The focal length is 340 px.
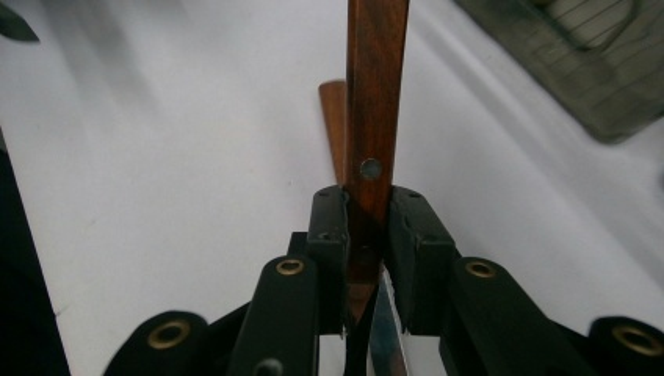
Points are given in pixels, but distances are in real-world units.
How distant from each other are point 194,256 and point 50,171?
10.5 cm

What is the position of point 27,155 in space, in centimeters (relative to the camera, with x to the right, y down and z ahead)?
(-17.7, -1.9, 19.7)

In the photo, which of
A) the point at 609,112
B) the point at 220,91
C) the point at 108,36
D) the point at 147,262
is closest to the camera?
the point at 609,112

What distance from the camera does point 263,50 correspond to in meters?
0.200

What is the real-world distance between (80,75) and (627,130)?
11.67 inches

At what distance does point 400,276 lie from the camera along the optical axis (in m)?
0.077

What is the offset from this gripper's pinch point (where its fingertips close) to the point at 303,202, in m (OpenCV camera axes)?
(-0.023, 0.001, 0.055)

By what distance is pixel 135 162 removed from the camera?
0.187 metres

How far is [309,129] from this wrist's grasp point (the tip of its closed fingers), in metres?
0.080

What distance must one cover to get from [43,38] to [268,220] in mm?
207

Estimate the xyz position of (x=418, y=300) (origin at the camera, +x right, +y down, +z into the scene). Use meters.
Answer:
(0.018, 0.023, 0.070)

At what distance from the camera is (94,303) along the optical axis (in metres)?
0.164

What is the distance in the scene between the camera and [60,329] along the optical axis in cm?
16.2

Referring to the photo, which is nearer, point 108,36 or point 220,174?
point 220,174

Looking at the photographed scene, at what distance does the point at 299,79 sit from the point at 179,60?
0.256 feet

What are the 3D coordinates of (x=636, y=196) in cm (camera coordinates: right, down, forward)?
(13.5, 0.4, 14.9)

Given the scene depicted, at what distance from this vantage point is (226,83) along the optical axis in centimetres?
19.6

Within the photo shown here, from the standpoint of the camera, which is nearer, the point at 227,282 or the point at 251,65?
the point at 227,282

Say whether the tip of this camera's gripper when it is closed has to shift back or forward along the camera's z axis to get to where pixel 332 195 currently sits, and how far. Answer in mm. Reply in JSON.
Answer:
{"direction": "back", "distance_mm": 25}

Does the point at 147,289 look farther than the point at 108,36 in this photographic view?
No

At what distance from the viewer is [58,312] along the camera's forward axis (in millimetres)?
164

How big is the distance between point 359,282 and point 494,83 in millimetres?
139

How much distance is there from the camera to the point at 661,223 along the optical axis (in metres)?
0.145

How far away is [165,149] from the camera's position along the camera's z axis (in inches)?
7.36

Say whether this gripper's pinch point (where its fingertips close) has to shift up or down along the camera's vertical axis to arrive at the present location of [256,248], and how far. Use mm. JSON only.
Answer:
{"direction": "down", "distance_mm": 22}

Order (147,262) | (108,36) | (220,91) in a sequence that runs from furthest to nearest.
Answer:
(108,36) → (220,91) → (147,262)
